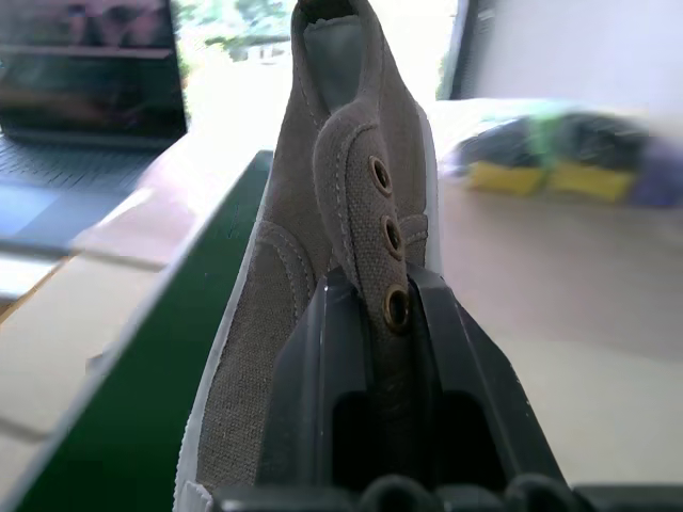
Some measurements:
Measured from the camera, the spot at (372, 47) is 0.132 m away.
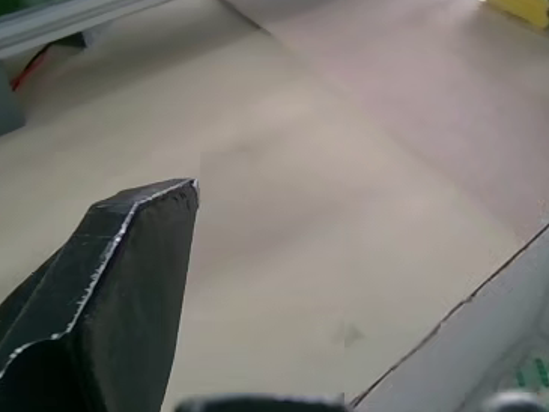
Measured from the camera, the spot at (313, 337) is 0.275 m away.
